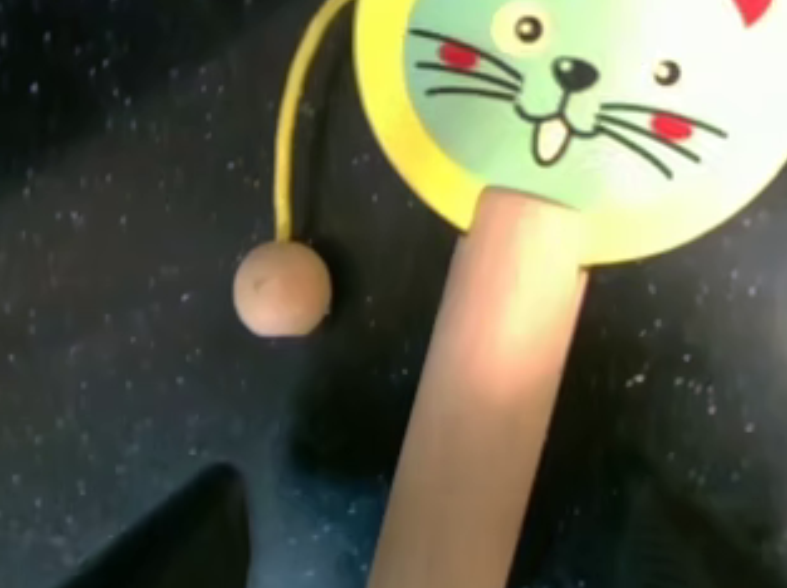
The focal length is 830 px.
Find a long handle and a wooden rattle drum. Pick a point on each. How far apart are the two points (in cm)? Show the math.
Long handle: pixel (466, 451), depth ≈ 8.5 cm
Wooden rattle drum: pixel (587, 11), depth ≈ 8.3 cm
Difference in the image plane ≈ 4.7 cm
Depth difference = 8.5 − 8.3 = 0.2 cm
Distance = √(difference in the image plane² + depth difference²) = √(4.7² + 0.2²) = 4.7 cm
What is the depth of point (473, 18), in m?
0.086
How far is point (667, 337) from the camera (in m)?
0.097
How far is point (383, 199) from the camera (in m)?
0.103
